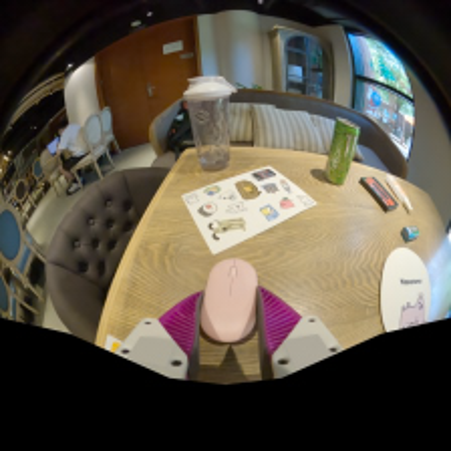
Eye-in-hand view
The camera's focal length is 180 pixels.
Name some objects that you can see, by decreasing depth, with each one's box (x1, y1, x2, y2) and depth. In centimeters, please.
striped cushion: [230, 103, 254, 143], 105.4 cm
striped cushion: [310, 115, 364, 161], 94.0 cm
striped cushion: [252, 105, 326, 153], 91.6 cm
white sticker sheet: [181, 167, 316, 254], 29.4 cm
clear plastic cup: [185, 77, 236, 171], 25.4 cm
green can: [326, 117, 360, 185], 24.5 cm

